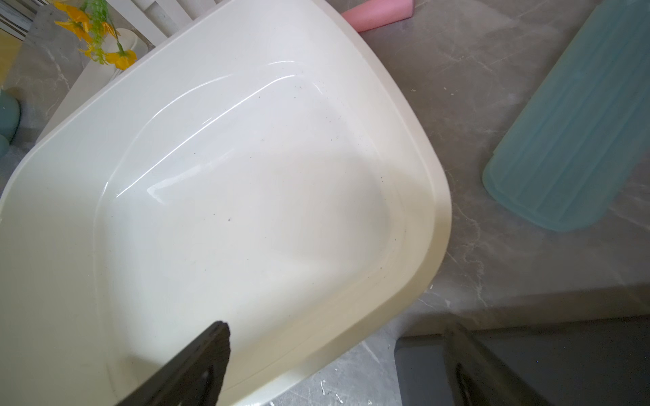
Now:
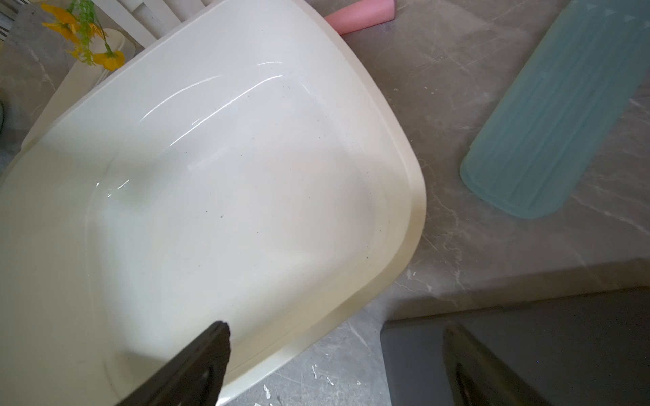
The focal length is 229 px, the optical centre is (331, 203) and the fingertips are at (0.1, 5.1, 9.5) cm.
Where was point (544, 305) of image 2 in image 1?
[579, 329]
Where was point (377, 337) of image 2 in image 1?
[391, 354]
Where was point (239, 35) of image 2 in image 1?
[251, 33]
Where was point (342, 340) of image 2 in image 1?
[352, 355]
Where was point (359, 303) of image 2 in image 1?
[376, 323]
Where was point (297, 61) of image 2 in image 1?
[310, 60]
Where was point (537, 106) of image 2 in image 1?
[569, 109]
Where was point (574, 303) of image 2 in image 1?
[614, 328]
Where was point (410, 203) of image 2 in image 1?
[434, 214]
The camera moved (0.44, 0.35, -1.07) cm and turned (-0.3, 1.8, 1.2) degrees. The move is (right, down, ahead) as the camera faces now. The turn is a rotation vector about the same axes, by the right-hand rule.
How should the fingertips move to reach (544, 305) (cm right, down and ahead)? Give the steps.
Match in image 1: (579, 329)
Lens distortion: small
Without the rotation = (579, 329) rotated by (0.3, -1.8, -1.2) degrees = (566, 318)
Parallax in x = 566 − 544 = 22 px
Pixels from centre = 566 − 331 = 235 px
Depth = (focal length × move right − pixels from centre × move ahead) ÷ parallax = (229 × 0.44 − 235 × (-1.07)) ÷ 22 = (100.76 − (-251.45)) ÷ 22 = 352.21 ÷ 22 = 16.0 cm
Right of the camera ≈ 14.9 cm
Down from the camera ≈ 6.7 cm
From the fingertips = (right, down, depth) − fingertips = (14.9, 6.7, 16.0) − (0.1, 5.1, 9.5) = (14.8, 1.6, 6.5) cm
Would closing now pinch that exact spot? no
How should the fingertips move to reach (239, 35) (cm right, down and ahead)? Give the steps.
Match in image 1: (251, 33)
Lens distortion: small
Without the rotation = (251, 33) rotated by (0.3, -1.8, -1.2) degrees = (239, 31)
Parallax in y = 31 − 35 = -4 px, too small to triangulate
Depth by eye ≈ 23.3 cm
Right of the camera ≈ -9.4 cm
Down from the camera ≈ -16.1 cm
From the fingertips = (right, down, depth) − fingertips = (-9.4, -16.1, 23.3) − (0.1, 5.1, 9.5) = (-9.5, -21.2, 13.8) cm
Would closing now pinch that exact spot? no
